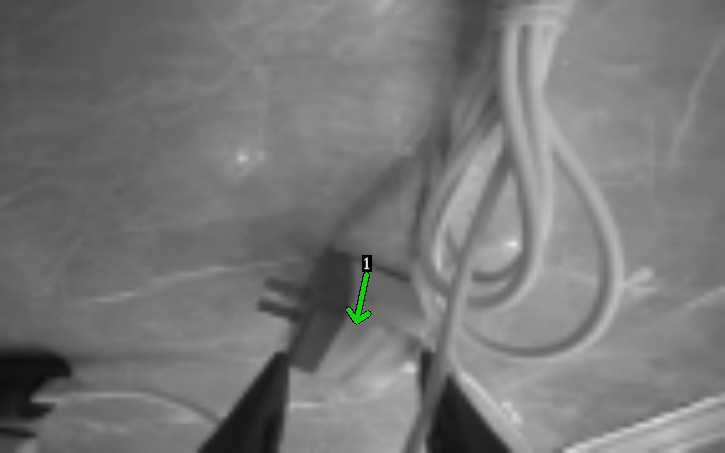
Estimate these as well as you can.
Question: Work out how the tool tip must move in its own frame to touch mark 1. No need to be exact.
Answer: 0 cm right, 2 cm up, 0 cm forward

